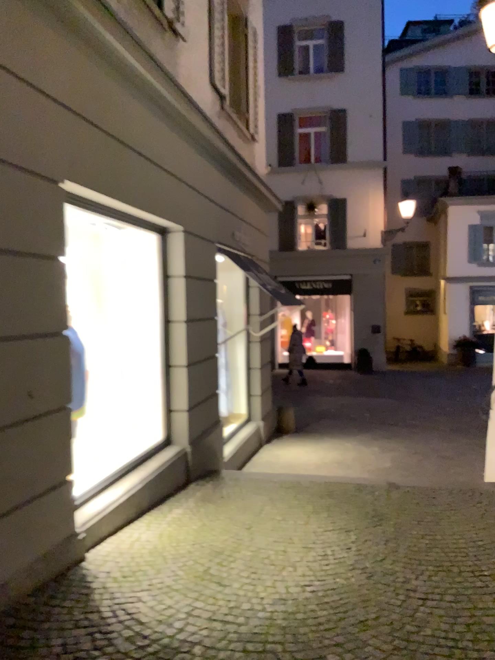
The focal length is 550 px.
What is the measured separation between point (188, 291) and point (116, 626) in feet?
10.1

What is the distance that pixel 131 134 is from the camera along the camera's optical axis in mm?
3787

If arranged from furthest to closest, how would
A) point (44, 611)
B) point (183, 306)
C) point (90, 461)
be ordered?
point (183, 306), point (90, 461), point (44, 611)

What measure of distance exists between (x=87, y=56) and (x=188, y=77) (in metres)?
1.70

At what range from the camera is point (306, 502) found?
4.19 metres

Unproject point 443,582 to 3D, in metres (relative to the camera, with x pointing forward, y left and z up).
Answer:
(2.86, -1.02, -1.34)

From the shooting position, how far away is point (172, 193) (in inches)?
180

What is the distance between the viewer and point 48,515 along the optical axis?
2818mm

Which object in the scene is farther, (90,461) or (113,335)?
(113,335)

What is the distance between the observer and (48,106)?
111 inches

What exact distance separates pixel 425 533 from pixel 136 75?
3.54 meters

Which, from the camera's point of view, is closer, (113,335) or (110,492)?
(110,492)

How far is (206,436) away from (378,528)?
6.13ft

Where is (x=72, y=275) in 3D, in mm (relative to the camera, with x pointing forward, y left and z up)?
(4797, 1509, 406)

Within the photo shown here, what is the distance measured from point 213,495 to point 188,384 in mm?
1024

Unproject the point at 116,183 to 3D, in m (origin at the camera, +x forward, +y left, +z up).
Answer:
(3.57, 0.84, 0.90)

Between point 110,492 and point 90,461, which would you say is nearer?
point 110,492

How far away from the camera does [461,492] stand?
4.40 meters

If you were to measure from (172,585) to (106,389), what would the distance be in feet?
7.96

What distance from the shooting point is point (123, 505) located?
3660mm

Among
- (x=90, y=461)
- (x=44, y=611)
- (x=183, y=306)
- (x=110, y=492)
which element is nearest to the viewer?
(x=44, y=611)

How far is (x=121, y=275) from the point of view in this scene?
4.97 m

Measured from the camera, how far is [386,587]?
2.79m
